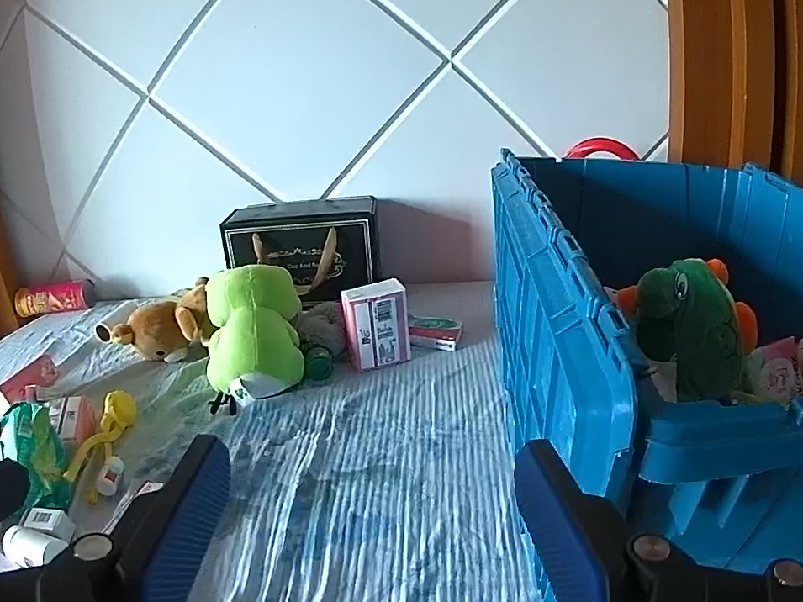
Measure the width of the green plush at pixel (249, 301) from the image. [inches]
4.6
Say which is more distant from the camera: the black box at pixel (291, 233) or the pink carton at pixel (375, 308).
black box
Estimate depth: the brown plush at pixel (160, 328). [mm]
778
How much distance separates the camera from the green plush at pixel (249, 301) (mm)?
727
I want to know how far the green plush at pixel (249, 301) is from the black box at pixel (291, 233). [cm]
21.1
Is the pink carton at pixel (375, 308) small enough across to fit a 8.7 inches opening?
yes
